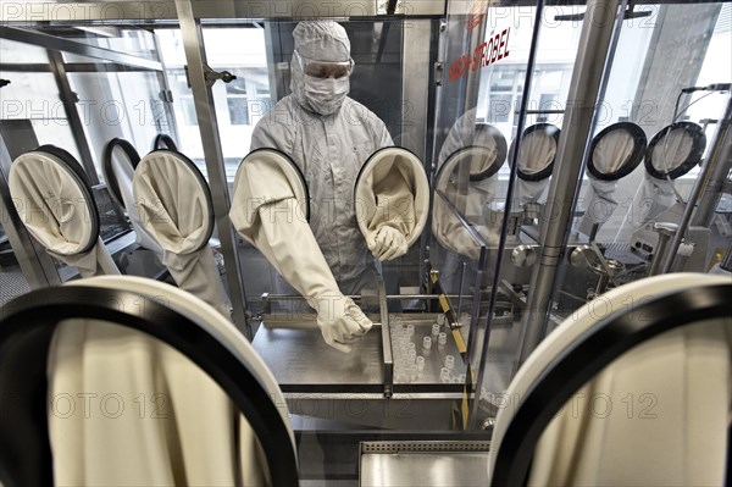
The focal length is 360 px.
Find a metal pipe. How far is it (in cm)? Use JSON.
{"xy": [359, 297], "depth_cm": 144.5}
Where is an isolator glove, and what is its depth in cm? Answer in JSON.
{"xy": [290, 242], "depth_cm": 114.9}
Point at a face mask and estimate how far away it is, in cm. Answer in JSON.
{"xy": [326, 94], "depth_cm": 141.8}
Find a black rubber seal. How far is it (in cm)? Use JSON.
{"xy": [82, 186], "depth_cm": 132.8}
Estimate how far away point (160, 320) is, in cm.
48.9
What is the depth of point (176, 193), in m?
1.373
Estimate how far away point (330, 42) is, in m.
1.339
